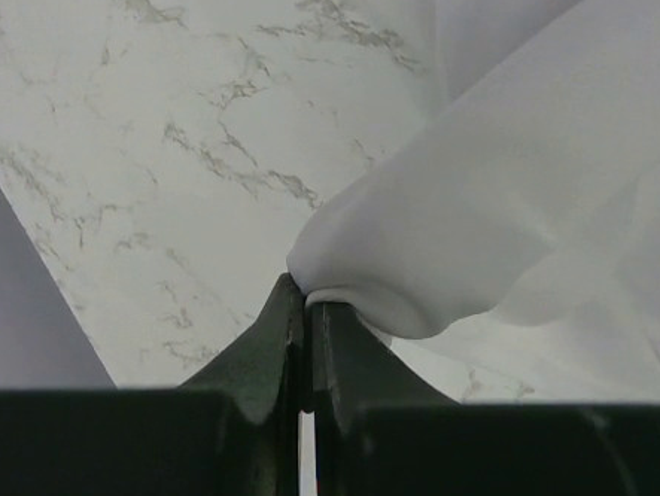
**So how far away from us is the spot at (186, 139) in this picture?
a. 778 millimetres
b. 1645 millimetres
c. 368 millimetres
d. 174 millimetres**
c

**Which is closer: the spot at (586, 282), the spot at (414, 46)?
a. the spot at (414, 46)
b. the spot at (586, 282)**
b

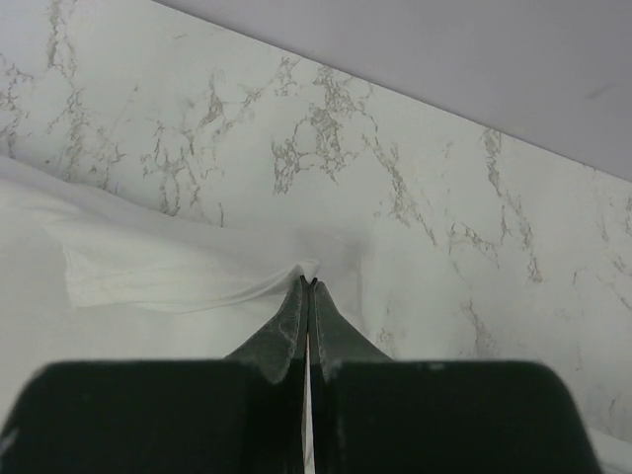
**So how far away from us is the spot at (330, 257) in this picture?
a. 158 millimetres
b. 38 millimetres
c. 321 millimetres
d. 78 millimetres**
c

**Which is closer: the spot at (484, 85), the spot at (550, 422)?
a. the spot at (484, 85)
b. the spot at (550, 422)**
b

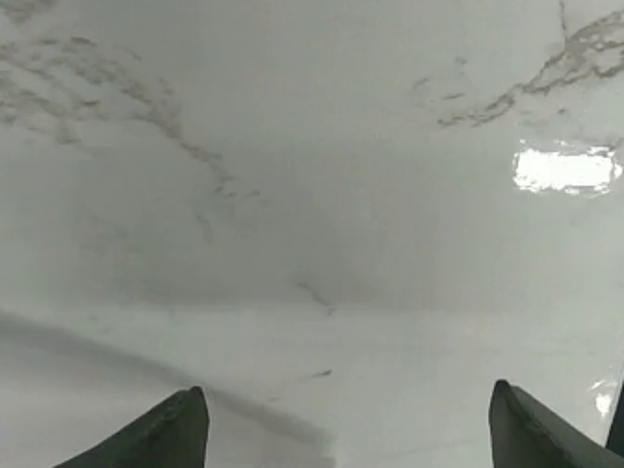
**So how far away from us is the spot at (156, 288) in this picture?
a. 87 millimetres
b. 177 millimetres**
b

**Which is closer: the spot at (541, 450), the spot at (461, 296)?
a. the spot at (541, 450)
b. the spot at (461, 296)**
a

